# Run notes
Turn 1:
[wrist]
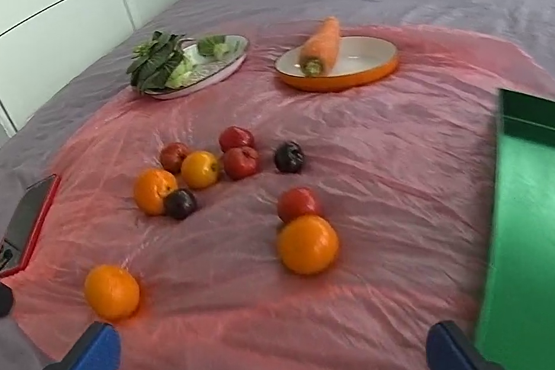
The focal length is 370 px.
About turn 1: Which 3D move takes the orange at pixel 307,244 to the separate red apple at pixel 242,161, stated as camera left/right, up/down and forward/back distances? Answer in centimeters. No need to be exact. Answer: left by 5, then up by 7, then forward by 9
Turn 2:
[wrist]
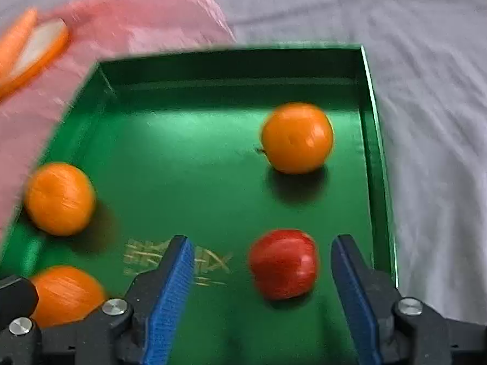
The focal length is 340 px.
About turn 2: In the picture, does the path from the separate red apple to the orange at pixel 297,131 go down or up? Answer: up
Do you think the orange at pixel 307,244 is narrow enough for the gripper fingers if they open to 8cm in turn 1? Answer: yes
